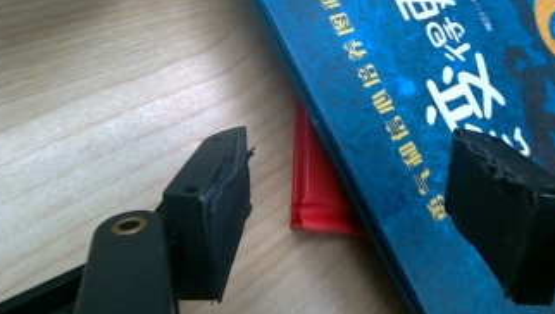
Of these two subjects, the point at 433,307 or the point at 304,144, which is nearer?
the point at 433,307

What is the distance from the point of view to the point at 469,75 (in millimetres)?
130

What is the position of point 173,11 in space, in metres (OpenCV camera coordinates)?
(-0.036, -0.050, 0.131)

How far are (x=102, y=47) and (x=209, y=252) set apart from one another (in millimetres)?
84

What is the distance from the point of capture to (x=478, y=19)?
0.144m

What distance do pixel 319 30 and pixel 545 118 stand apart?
4.30 inches

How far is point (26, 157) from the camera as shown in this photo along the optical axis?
0.351 ft

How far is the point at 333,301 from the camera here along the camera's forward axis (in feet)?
0.412

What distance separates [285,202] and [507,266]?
2.86 inches

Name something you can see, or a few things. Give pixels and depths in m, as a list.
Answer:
- blue cover [464,47]: 0.134 m

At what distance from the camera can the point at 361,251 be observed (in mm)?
134

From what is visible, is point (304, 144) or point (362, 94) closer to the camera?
point (362, 94)

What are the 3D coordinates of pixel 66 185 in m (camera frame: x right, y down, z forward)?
(-0.058, 0.008, 0.108)

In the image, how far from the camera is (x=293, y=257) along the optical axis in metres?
0.125

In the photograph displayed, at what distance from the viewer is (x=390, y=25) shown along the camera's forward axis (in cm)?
11.8

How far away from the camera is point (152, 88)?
0.403ft

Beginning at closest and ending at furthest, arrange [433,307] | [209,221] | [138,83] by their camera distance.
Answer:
[209,221] → [433,307] → [138,83]

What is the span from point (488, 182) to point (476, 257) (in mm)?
39
